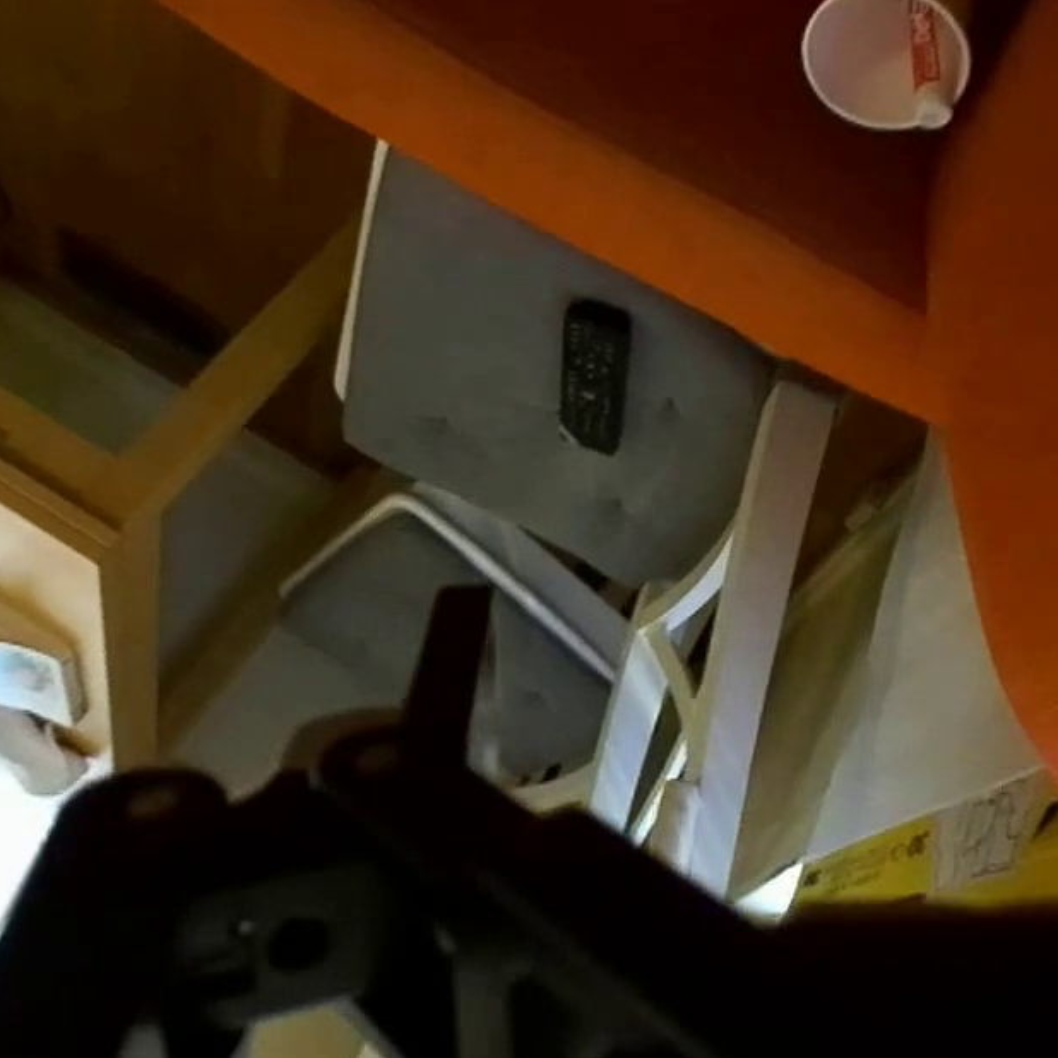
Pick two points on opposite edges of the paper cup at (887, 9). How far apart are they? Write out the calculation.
Actual span: about 7.4 cm
Edge pixels: (821, 6), (966, 14)
Span in pixels = sqrt((966 - 821)^2 + (14 - 6)^2) = 145 px
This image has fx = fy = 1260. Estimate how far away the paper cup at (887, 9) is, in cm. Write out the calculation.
Distance from the camera = focal length * actual span / span in pixels = 1260 * 7.4 / 145 = 64.3 cm
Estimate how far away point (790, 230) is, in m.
0.691
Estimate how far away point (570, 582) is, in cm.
148.0
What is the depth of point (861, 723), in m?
0.933
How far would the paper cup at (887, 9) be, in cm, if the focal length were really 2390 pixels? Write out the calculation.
Distance from the camera = focal length * actual span / span in pixels = 2390 * 7.4 / 145 = 122.0 cm
